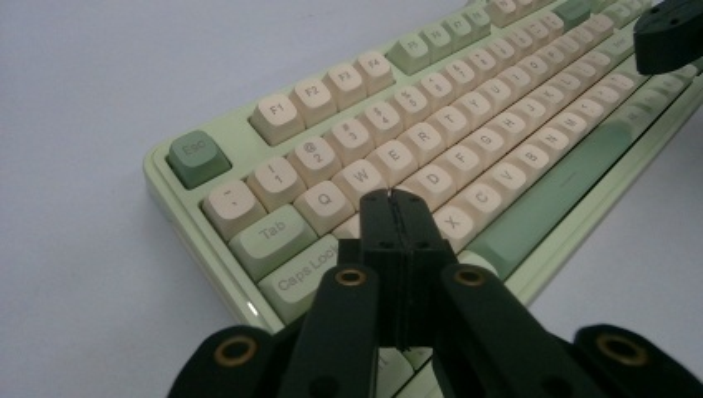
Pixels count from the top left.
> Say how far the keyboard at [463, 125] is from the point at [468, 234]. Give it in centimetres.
5.9 centimetres
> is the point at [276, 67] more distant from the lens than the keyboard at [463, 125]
Yes
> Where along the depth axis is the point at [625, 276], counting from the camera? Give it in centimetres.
16.6 centimetres
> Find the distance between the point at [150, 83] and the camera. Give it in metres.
0.213 metres
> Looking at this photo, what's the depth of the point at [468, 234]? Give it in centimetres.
13.8 centimetres
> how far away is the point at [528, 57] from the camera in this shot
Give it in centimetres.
20.7 centimetres
